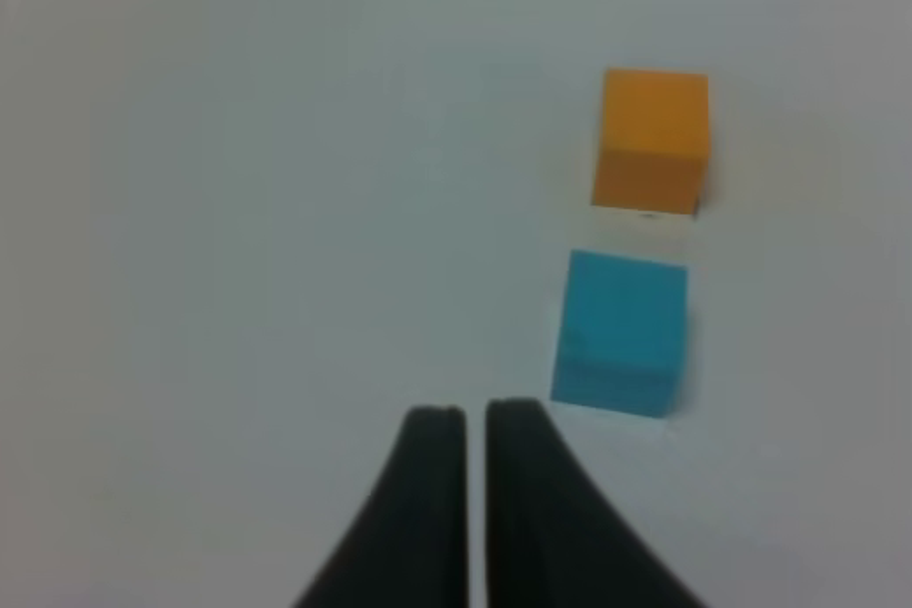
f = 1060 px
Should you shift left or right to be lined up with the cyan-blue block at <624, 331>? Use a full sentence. Compared with the jaws, the cyan-blue block at <624, 331> is off to the right.
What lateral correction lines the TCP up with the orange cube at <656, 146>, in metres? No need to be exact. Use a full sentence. For the fingers to line up with the orange cube at <656, 146>, the hand should shift 0.08 m right.
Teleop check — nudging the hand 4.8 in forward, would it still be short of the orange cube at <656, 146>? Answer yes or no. Yes
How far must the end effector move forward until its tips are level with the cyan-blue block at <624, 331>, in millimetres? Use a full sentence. Measured along the approach axis, the fingertips are short of the cyan-blue block at <624, 331> by 209 mm.
